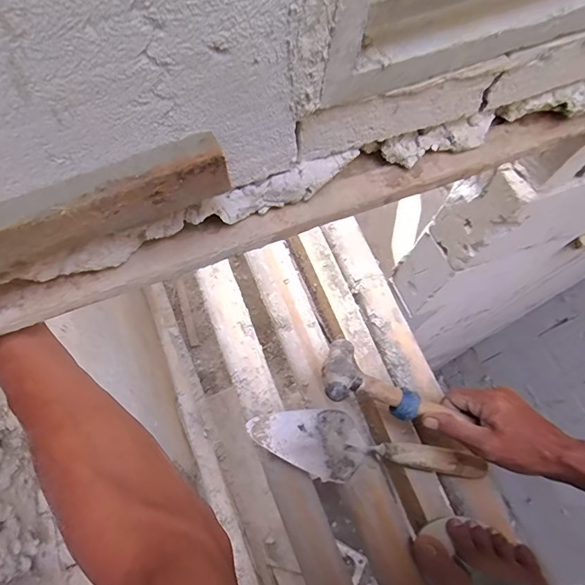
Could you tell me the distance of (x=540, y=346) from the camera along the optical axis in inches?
60.88

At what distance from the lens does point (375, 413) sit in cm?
57.7

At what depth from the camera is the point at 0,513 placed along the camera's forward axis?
0.417 metres

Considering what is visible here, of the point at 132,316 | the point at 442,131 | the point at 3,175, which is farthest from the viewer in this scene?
the point at 132,316

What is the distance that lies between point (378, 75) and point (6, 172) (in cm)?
22.9

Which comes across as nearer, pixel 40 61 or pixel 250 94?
pixel 40 61

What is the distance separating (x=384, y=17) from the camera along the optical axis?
0.812 feet

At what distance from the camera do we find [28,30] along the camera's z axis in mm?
163

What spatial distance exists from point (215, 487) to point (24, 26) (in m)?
1.096

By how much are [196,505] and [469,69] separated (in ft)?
1.153

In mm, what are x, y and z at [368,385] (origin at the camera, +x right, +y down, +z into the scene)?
(83, 110, 498)

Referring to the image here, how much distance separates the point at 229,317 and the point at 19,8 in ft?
1.564

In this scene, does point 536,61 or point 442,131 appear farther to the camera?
point 442,131

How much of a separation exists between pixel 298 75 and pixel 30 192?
170 millimetres

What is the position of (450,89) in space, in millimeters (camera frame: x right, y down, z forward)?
(107, -142, 317)

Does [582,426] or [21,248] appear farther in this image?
[582,426]

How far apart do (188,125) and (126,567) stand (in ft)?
0.868

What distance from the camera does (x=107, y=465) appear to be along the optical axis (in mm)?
265

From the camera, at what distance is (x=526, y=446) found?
0.452m

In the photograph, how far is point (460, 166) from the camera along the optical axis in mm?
378

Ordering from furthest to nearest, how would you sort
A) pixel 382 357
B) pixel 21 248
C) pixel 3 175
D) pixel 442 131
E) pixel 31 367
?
pixel 382 357 > pixel 442 131 > pixel 31 367 > pixel 21 248 > pixel 3 175

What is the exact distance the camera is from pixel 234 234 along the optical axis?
335 millimetres

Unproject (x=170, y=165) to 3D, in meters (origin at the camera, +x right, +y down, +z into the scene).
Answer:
(-0.073, -0.074, 0.238)
